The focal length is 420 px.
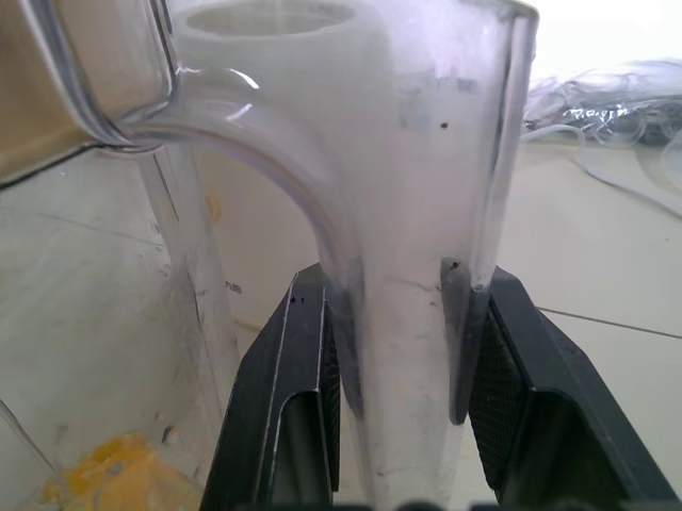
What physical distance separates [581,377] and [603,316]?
0.731 feet

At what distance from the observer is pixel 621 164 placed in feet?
1.31

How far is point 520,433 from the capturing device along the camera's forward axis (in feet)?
0.20

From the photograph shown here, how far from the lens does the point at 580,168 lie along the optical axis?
1.299 ft

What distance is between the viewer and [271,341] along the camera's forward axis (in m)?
0.07

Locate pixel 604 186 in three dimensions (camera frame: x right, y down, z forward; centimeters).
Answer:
(23.8, -6.2, 37.0)

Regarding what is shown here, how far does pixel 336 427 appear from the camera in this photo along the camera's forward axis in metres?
0.07

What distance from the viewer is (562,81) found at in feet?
1.54

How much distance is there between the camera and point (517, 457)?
6.3 cm

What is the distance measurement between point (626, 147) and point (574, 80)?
0.11 meters

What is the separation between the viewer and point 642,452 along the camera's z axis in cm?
5.7

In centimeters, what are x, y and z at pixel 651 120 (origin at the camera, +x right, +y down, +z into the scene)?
(28.7, -12.4, 37.8)

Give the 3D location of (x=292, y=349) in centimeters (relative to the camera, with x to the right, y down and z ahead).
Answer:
(-0.7, 1.4, 6.4)

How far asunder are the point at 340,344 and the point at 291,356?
0.045 feet

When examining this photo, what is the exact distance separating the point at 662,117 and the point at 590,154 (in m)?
0.06

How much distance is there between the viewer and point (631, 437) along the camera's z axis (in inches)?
2.28

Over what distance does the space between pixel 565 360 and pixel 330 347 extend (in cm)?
3.6

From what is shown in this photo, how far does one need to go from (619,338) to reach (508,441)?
219 millimetres
